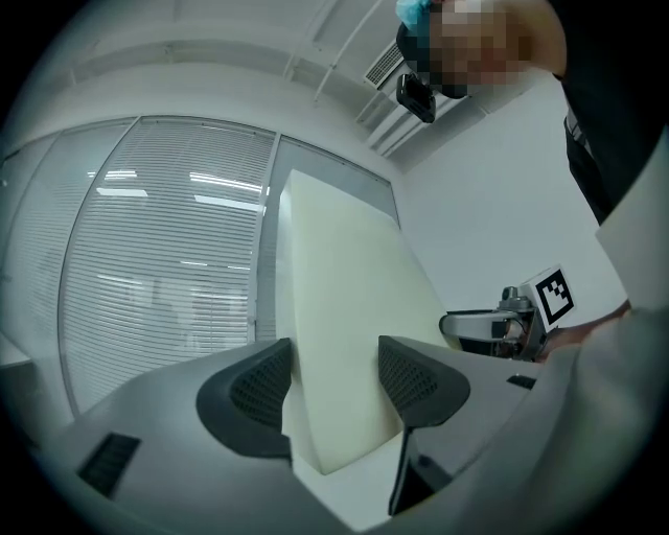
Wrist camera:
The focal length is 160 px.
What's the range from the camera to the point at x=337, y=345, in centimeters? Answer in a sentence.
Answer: Looking through the camera, the point at x=337, y=345 is about 10.3 centimeters away.
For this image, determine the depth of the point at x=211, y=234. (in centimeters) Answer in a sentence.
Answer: The point at x=211, y=234 appears at a camera distance of 59.6 centimeters.
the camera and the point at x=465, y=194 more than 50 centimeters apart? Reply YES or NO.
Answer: YES
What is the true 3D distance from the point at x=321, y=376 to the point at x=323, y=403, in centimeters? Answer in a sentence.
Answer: Taking depth into account, the point at x=321, y=376 and the point at x=323, y=403 are 1.7 centimeters apart.
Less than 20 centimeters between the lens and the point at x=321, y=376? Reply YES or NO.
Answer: YES
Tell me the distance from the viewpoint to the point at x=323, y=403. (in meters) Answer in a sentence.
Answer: The distance between the lens and the point at x=323, y=403 is 0.079 meters.
